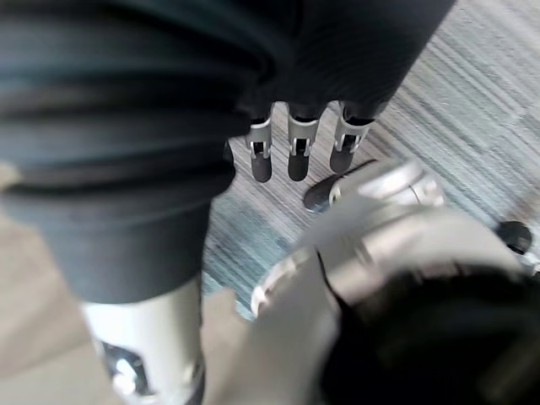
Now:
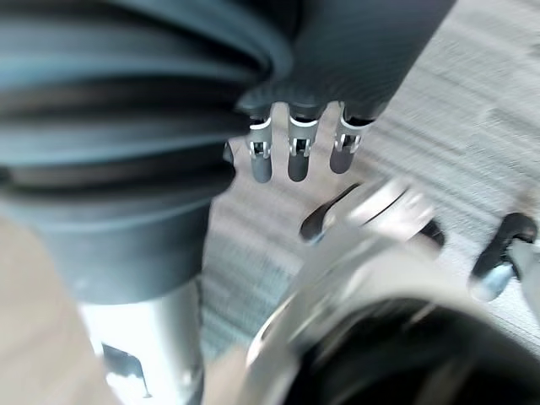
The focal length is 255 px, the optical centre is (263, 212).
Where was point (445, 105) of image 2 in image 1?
[480, 99]
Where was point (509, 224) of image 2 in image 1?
[506, 232]
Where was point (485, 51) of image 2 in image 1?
[531, 55]
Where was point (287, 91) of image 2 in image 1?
on the gripper
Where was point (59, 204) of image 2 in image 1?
on the gripper
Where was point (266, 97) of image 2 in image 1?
on the gripper
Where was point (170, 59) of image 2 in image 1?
on the gripper
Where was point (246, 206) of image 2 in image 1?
hidden
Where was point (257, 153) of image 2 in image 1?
on the gripper
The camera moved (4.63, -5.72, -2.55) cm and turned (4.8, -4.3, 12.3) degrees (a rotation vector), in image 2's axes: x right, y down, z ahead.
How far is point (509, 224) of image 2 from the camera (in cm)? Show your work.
Same point in image 1: (506, 232)
Lens distortion: small
Corrected for the turn = (506, 232) rotated by (-4.8, 4.3, -12.3) degrees = (547, 197)
Disparity in x = 547 - 509 = 38 px
Pixels from centre = 547 - 263 = 284 px
Depth = (focal length × move right - pixels from centre × move ahead) / disparity = (255 × 4.63 - 284 × (-2.55)) / 38 = (1180.65 - (-724.2)) / 38 = 1904.85 / 38 = 50.1 cm
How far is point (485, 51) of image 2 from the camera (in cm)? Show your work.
Same point in image 1: (531, 55)
Lens distortion: too large to triangulate
Estimated depth ≈ 48.9 cm
